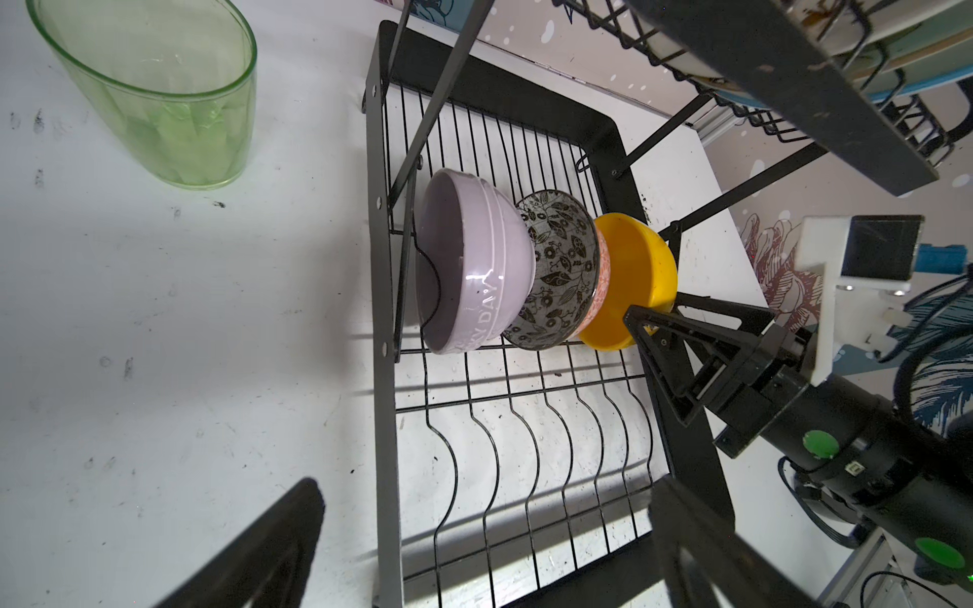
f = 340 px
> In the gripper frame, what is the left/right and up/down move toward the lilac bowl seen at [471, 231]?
left: 0.5 cm / up: 3.5 cm
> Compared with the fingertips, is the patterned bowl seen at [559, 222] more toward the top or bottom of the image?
top
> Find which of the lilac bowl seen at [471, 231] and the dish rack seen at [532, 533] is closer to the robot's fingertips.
the lilac bowl
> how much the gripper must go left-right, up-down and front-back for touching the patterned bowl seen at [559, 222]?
right: 6.1 cm / up: 1.8 cm / forward: 19.7 cm
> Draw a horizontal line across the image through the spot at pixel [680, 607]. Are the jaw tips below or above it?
above
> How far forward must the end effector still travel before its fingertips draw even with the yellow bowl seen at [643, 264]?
18.7 cm
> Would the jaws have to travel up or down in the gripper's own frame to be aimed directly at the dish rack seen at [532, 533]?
down
